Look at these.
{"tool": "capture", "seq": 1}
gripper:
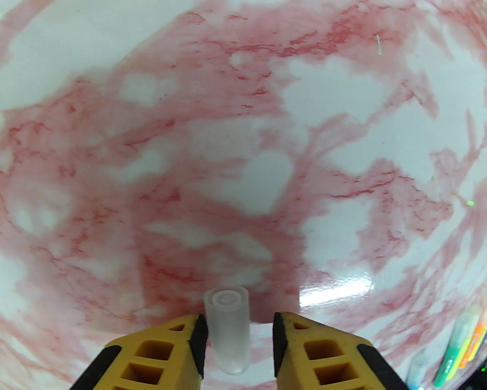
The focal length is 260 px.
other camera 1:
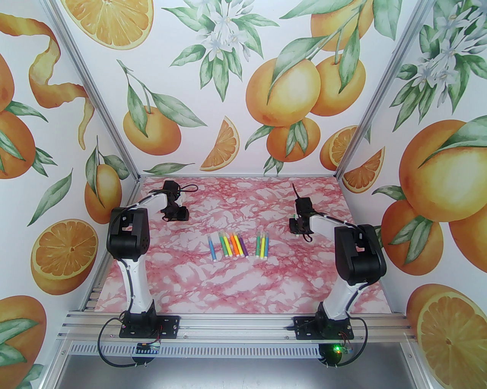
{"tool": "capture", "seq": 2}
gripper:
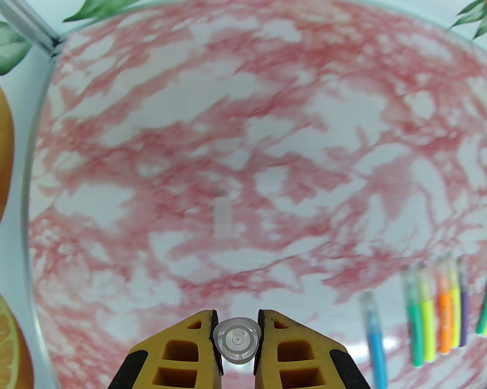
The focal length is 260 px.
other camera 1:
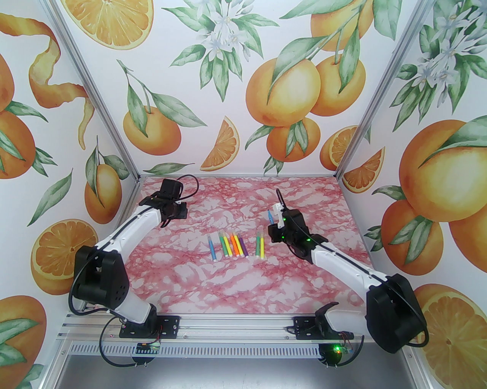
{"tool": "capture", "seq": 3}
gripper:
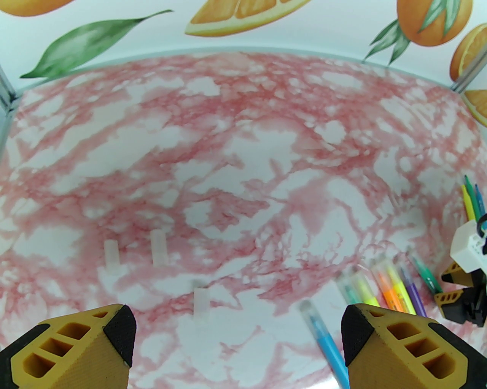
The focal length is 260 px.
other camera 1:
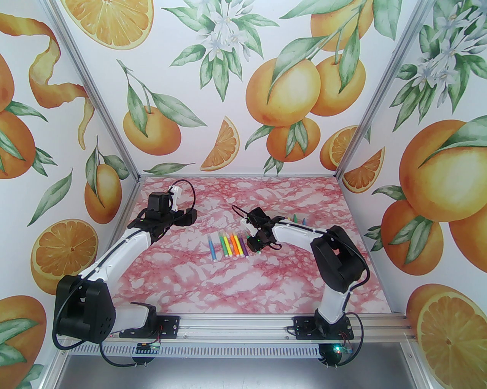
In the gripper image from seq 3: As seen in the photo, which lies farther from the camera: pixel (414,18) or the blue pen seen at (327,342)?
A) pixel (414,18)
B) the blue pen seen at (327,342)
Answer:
A)
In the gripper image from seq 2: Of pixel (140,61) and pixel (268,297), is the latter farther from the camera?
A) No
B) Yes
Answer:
A)
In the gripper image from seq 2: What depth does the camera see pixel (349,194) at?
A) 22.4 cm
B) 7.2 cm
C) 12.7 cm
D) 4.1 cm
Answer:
A)
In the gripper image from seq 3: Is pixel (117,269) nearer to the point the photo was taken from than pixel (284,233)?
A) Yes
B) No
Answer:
A)
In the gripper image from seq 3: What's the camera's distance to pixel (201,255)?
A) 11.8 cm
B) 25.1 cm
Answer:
B)
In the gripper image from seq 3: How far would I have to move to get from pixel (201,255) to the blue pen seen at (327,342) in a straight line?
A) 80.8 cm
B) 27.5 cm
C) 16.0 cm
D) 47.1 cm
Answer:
C)
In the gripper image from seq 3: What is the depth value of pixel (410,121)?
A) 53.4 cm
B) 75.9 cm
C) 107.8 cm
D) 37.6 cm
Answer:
D)
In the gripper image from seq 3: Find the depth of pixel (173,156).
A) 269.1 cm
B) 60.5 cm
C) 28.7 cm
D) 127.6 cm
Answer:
C)
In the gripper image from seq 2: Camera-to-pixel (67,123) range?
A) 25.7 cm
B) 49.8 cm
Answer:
A)
